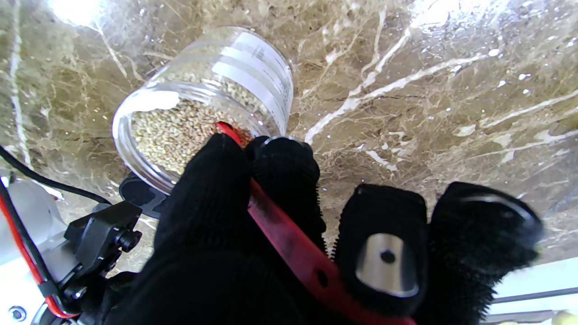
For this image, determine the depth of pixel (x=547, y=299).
38.0 cm.
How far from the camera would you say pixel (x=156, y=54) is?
18.9 cm.
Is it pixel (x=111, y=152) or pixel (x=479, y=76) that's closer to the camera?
Pixel (x=479, y=76).
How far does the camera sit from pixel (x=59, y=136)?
26.3 cm.
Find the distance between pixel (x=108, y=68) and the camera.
20.2 cm.
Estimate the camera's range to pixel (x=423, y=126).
21.2 cm.
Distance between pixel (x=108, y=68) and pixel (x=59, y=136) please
12.5 cm.
